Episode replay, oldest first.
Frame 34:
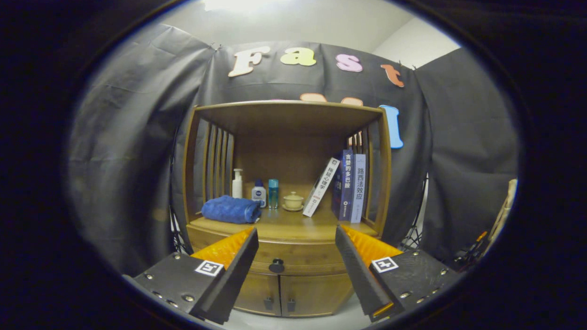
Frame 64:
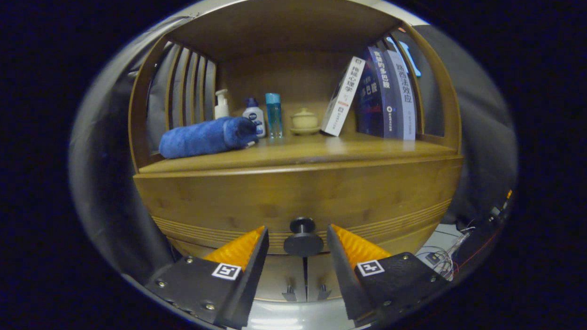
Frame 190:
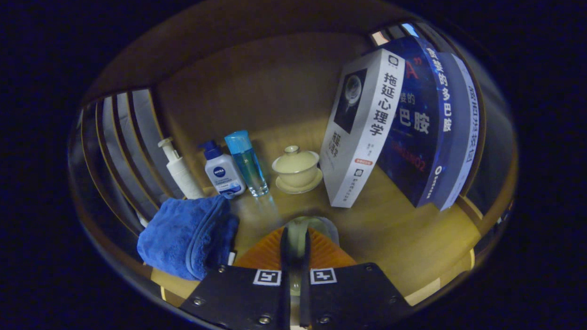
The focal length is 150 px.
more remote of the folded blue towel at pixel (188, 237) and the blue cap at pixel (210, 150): The blue cap.
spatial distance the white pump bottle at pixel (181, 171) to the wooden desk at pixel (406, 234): 407 mm.
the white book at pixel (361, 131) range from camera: 157 mm.
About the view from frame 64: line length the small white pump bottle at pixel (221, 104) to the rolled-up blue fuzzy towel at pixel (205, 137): 254 mm.
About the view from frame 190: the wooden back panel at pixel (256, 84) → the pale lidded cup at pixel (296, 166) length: 211 mm.
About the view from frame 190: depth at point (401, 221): 160 mm.
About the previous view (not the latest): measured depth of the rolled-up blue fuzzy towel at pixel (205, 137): 205 mm.
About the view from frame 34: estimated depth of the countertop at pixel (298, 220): 488 mm.
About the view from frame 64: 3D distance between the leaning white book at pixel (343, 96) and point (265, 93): 277 mm.
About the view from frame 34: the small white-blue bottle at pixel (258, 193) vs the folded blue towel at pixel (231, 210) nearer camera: The folded blue towel.
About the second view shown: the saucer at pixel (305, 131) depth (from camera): 393 mm.
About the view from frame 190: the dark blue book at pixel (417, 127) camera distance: 140 mm.
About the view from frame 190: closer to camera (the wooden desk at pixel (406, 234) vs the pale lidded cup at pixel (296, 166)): The wooden desk.
